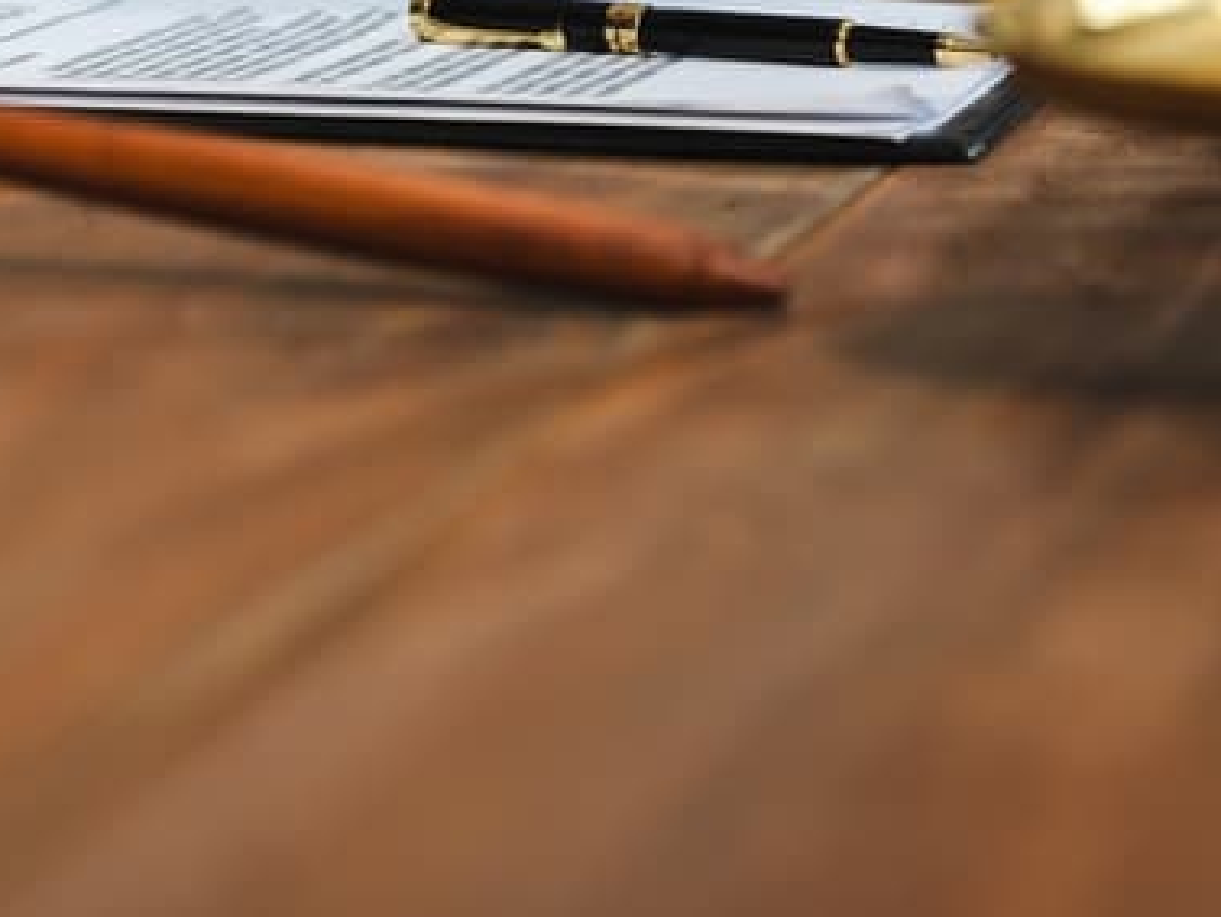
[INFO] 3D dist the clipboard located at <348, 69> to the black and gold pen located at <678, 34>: 7.5 centimeters
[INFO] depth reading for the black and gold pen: 113.6 centimeters
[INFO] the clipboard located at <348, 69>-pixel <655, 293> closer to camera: pixel <655, 293>
